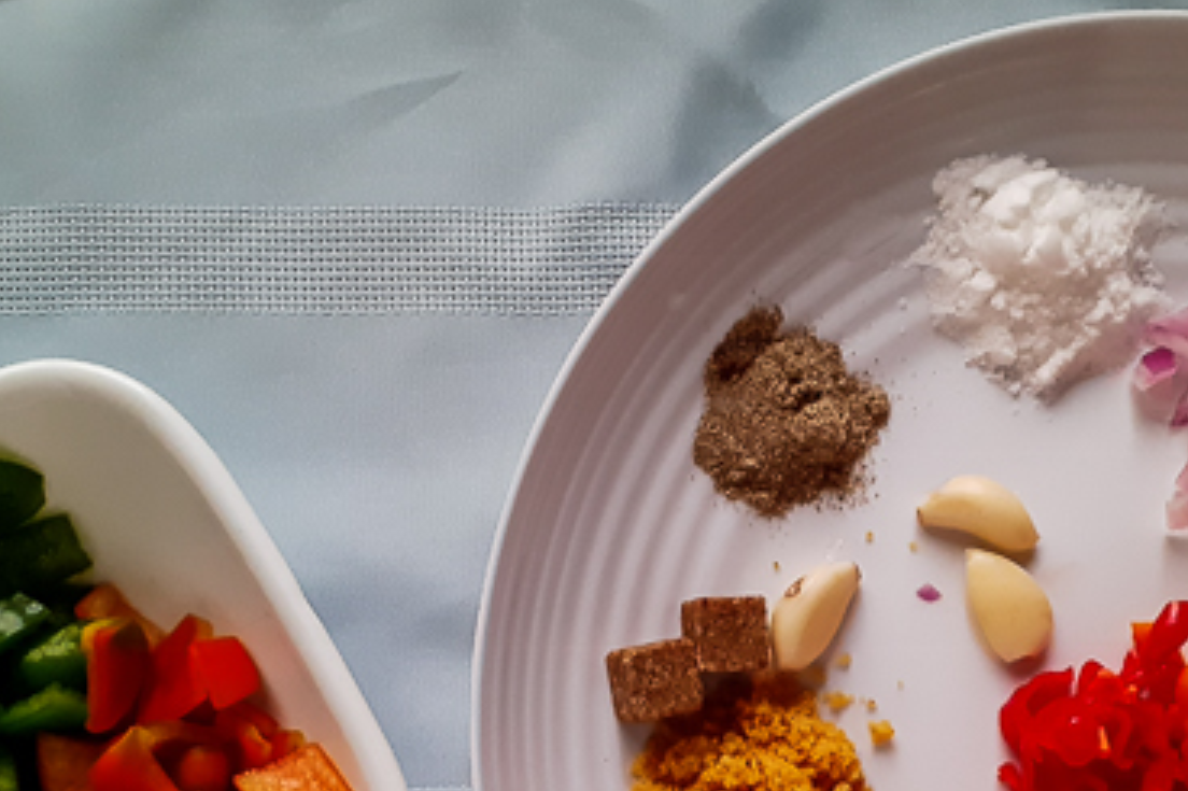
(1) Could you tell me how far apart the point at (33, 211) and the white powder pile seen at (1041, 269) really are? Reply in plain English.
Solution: Best guess: 19.4 cm.
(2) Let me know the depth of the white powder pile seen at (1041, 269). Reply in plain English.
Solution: It's about 31.9 cm away.
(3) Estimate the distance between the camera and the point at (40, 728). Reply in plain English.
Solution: 29.1 cm or so.
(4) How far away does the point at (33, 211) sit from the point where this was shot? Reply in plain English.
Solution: It's 33.0 cm away.
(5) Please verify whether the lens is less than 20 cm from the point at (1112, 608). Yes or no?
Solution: No.
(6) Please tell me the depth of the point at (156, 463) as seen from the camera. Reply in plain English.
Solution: Around 29.3 cm.
